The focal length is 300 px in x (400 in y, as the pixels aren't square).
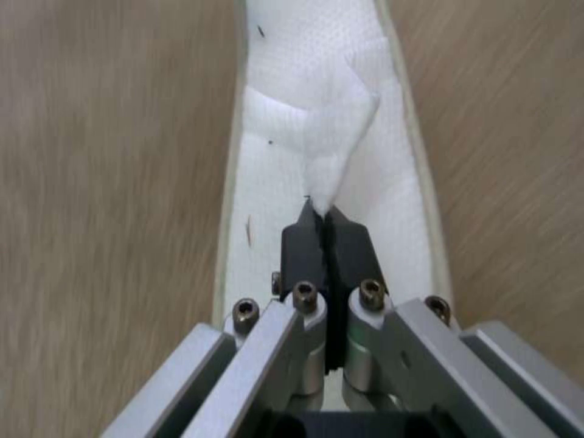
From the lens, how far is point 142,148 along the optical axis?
0.250 m

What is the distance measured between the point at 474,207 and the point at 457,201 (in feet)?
0.036

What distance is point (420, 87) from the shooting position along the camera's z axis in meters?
0.223

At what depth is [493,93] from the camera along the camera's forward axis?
215mm

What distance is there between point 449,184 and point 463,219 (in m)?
0.021

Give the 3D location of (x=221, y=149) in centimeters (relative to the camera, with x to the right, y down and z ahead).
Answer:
(-5.9, -4.3, 24.1)

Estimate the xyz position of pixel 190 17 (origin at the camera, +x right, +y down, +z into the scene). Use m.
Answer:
(-0.094, -0.138, 0.269)

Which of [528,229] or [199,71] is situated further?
[199,71]

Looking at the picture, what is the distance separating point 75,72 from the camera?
10.76 inches

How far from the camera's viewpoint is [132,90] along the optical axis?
26.3 cm

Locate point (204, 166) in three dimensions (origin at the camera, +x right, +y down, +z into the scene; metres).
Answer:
(-0.072, -0.032, 0.240)

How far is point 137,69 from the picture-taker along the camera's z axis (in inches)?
10.52

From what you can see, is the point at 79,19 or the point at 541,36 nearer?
the point at 541,36

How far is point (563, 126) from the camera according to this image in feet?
0.670

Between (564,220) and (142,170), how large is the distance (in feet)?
1.011

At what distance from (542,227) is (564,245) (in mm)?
14

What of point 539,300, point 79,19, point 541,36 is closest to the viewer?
point 539,300

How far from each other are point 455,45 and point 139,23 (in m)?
0.276

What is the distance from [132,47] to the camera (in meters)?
0.273

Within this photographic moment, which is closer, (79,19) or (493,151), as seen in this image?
(493,151)

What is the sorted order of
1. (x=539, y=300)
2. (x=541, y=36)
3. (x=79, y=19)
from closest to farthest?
(x=539, y=300) → (x=541, y=36) → (x=79, y=19)

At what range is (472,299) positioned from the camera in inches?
7.19

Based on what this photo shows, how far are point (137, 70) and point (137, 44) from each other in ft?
0.068
